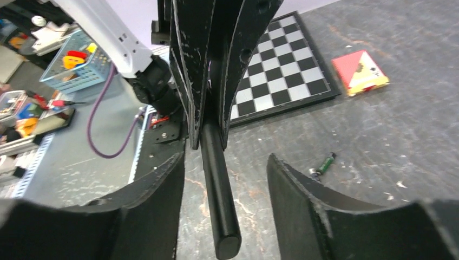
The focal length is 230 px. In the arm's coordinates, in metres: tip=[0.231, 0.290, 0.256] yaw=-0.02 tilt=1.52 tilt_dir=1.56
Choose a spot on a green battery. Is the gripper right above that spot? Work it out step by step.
Green battery: pixel (329, 160)
Going straight down, the gripper lands at: (225, 157)
Offset right in the image ≈ 0.092 m
Offset up in the image ≈ 0.107 m
Image right, in the arm's axes = (cos(yaw), sin(yaw)) = (cos(-0.02), sin(-0.02)) = (1.000, -0.020)
Image up, in the arm's axes = (-sin(yaw), cos(yaw)) = (0.020, 1.000)
Move = offset right * image right + offset up * image up = 0.092 * (1.000, -0.020) + 0.107 * (0.020, 1.000) = (0.094, 0.105) m
Target = tip + move = (0.231, 0.290) + (0.094, 0.105) = (0.325, 0.395) m
Length of the move = sqrt(0.094^2 + 0.105^2) = 0.141 m
Lined up (within 0.02 m)? 0.141 >= 0.02, so no
